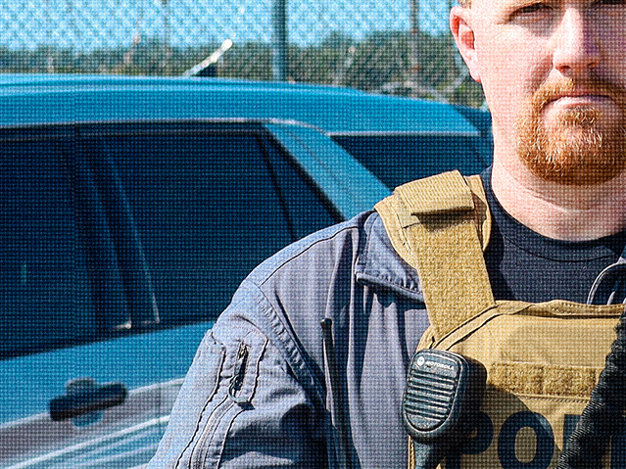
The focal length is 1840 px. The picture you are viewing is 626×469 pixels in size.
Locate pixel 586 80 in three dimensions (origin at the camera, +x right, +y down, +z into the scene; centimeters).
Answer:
(24, -14, 161)

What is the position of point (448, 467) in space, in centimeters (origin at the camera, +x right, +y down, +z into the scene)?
(12, 21, 162)

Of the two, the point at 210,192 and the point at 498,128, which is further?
the point at 210,192

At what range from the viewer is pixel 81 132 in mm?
4078

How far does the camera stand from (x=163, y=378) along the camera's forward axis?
3768mm

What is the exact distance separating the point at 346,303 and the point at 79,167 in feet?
7.79

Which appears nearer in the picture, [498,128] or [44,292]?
[498,128]

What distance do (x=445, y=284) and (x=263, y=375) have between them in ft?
0.60

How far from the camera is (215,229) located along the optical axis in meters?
4.09

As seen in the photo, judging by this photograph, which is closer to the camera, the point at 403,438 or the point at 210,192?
the point at 403,438

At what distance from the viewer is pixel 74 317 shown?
3.79 m

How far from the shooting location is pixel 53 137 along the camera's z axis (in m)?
4.02

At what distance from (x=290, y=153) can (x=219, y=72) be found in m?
2.20

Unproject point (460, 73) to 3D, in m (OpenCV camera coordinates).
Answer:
(0.56, -0.61, 6.99)

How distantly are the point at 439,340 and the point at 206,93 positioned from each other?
280 cm

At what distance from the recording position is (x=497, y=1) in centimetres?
165

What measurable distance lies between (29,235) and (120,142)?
1.15ft

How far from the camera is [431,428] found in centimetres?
159

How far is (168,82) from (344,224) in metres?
2.68

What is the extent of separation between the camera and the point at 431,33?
6.64 meters

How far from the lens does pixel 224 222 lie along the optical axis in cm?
411
